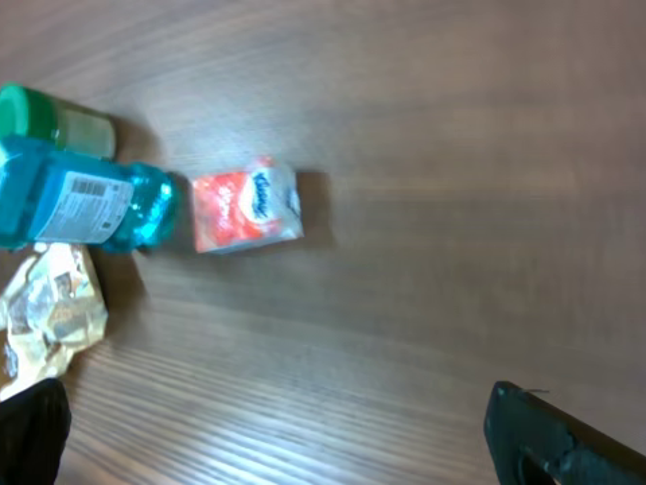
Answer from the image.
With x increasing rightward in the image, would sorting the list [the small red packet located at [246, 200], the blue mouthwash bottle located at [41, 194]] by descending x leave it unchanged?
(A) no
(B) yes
(B) yes
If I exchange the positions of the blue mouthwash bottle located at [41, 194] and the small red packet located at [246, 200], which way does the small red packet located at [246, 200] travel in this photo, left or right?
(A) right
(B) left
(B) left
